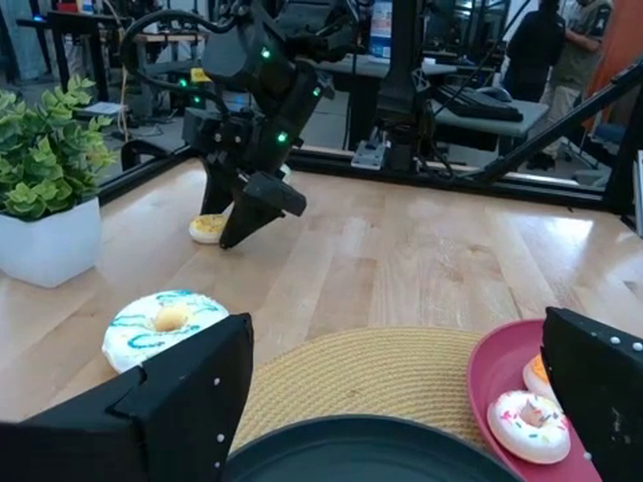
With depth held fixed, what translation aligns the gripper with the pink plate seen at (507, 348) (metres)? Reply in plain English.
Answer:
Pointing the fingers straight at the pink plate calls for a shift of 0.111 m to the right and 0.139 m down.
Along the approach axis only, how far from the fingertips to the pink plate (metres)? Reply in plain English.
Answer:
Moving straight along its axis, the tool tip reaches the level of the pink plate after 0.200 m.
